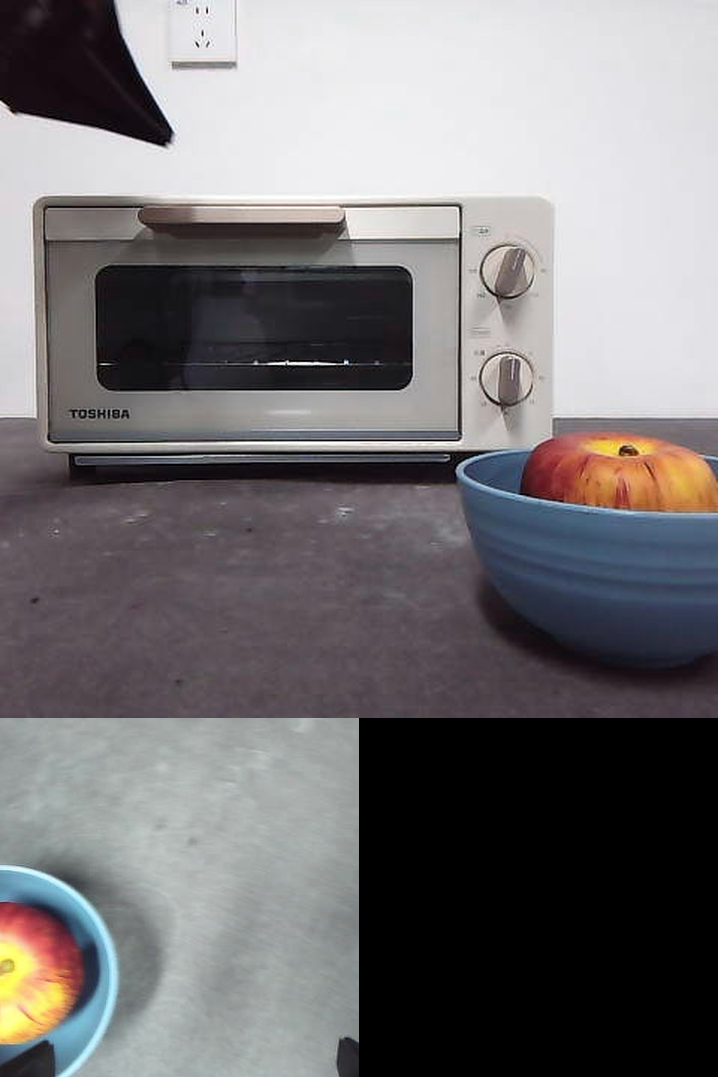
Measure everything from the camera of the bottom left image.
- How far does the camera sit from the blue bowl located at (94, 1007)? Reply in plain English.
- As far as I can tell, the blue bowl located at (94, 1007) is 0.259 meters from the camera.
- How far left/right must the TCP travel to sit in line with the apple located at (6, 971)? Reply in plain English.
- The left/right gap between the gripper fingers and the apple located at (6, 971) measures 0.092 meters left.
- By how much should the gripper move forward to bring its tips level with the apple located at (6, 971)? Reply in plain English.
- Ignoring sideways offset, the apple located at (6, 971) is ahead of the fingertips along the gripper's axis by 0.099 meters.
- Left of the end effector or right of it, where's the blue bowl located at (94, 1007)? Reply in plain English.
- The lateral correction needed for the blue bowl located at (94, 1007) is to the left.
